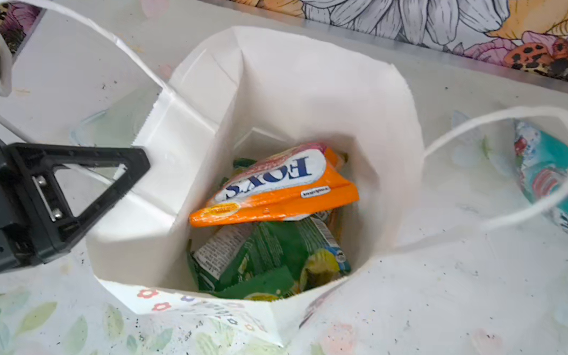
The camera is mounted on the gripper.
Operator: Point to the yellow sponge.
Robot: Can't see any yellow sponge.
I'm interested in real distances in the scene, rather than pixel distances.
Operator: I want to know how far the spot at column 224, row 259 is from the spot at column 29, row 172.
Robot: 15.6 centimetres.
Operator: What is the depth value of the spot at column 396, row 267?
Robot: 46.6 centimetres.
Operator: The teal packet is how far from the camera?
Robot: 42.3 centimetres.
